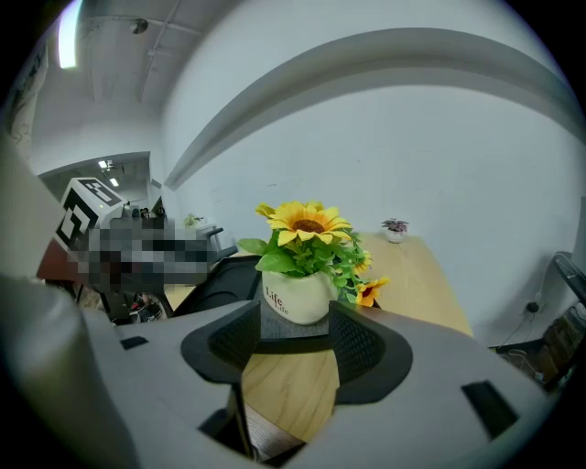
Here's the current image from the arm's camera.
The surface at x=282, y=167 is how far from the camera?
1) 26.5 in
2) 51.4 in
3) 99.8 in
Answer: 1) 26.5 in
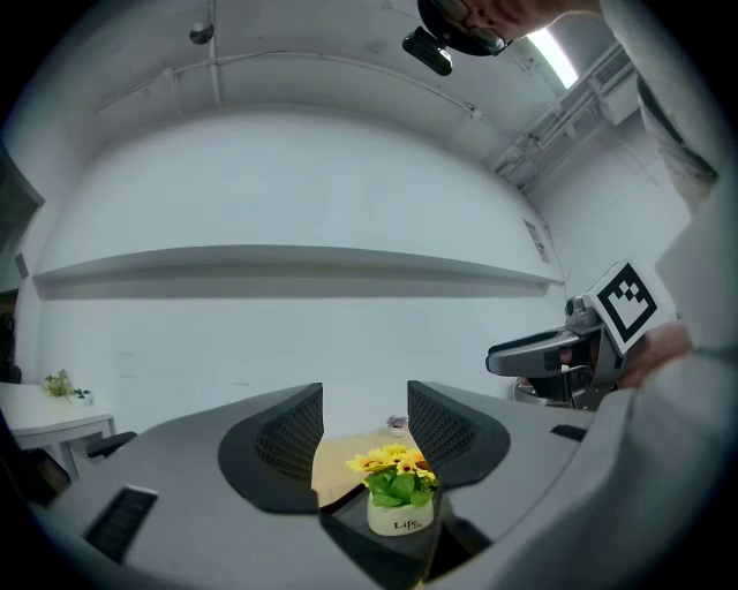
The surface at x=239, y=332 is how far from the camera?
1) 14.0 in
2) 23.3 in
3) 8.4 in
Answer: 2) 23.3 in
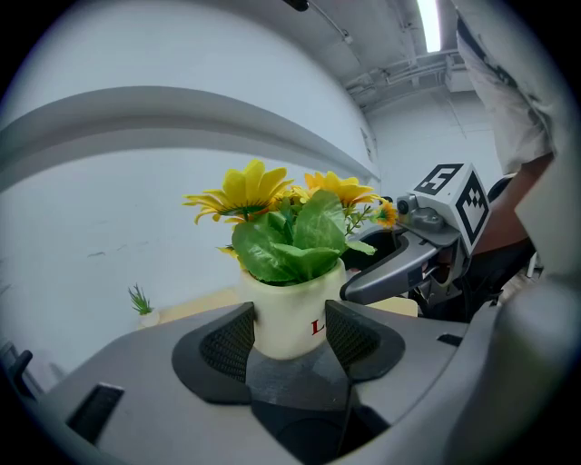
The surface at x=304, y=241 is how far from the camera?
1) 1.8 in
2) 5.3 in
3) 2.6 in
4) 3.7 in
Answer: 4) 3.7 in
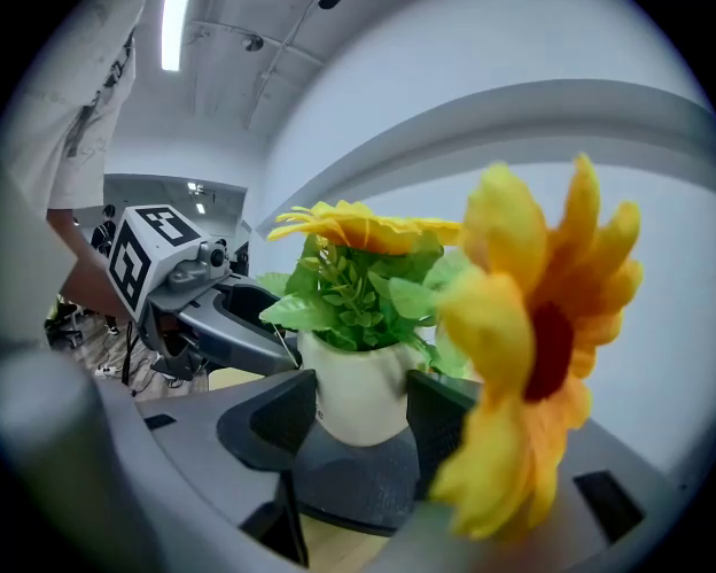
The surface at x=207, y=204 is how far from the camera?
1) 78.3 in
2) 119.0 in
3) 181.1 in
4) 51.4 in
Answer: 3) 181.1 in
